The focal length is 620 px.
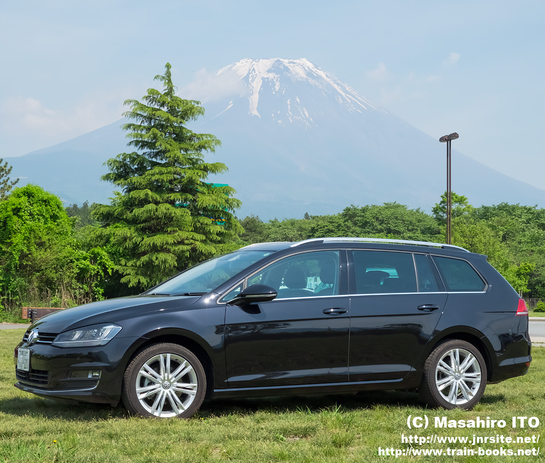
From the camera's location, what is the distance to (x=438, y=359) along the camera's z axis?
6371 mm

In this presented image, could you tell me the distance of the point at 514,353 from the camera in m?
6.74

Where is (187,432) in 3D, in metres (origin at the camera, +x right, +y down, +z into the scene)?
(-0.69, 1.63, 5.01)

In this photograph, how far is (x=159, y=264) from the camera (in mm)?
35750

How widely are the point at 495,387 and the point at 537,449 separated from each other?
3357 millimetres

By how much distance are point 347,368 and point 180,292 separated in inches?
72.4

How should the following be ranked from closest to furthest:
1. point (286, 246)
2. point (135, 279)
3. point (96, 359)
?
point (96, 359) → point (286, 246) → point (135, 279)

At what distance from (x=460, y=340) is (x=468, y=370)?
1.08ft

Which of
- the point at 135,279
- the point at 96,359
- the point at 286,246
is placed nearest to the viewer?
the point at 96,359

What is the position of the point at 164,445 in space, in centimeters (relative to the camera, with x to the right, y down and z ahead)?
(-81, 161, 462)

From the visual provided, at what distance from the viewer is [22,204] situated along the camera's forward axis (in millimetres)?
28141

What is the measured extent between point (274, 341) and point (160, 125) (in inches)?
1406

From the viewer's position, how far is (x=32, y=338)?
5.77 meters

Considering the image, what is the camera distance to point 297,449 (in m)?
4.58

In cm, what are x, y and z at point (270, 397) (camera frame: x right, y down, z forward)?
(-2, 188, 698)

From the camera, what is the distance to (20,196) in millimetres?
28469

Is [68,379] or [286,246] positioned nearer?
[68,379]

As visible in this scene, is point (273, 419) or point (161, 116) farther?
point (161, 116)

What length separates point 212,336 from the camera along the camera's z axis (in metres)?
5.66

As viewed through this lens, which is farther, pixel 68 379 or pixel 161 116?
pixel 161 116

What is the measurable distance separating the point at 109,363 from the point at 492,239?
66.6 meters

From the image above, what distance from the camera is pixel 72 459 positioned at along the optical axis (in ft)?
13.8

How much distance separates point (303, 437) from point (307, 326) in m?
1.16
